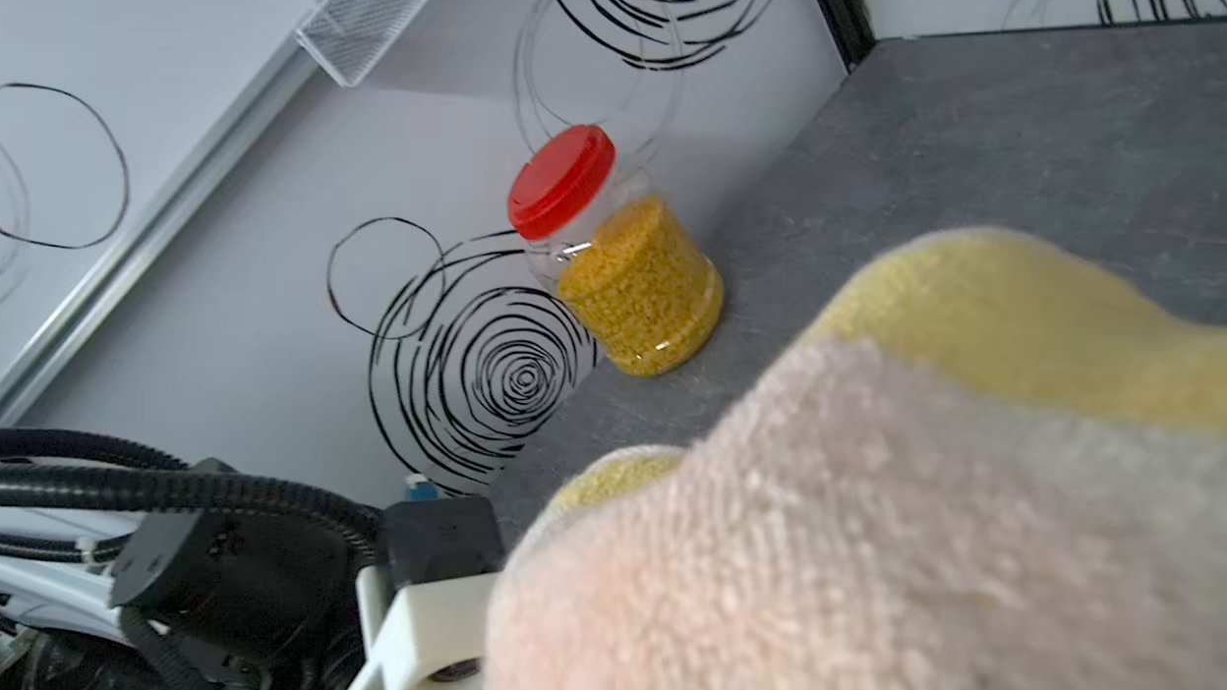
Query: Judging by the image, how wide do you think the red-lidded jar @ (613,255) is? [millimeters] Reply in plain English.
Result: The real-world width of the red-lidded jar @ (613,255) is close to 123 mm.
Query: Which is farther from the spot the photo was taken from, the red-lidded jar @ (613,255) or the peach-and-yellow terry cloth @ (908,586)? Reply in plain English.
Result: From the camera's viewpoint, the farther of the red-lidded jar @ (613,255) and the peach-and-yellow terry cloth @ (908,586) is the red-lidded jar.
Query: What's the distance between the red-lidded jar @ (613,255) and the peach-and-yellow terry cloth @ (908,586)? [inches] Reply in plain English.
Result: A straight line from the red-lidded jar @ (613,255) to the peach-and-yellow terry cloth @ (908,586) would be 21.9 in long.
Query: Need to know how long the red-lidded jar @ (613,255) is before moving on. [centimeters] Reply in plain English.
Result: The longest measurement of the red-lidded jar @ (613,255) is around 21.9 cm.
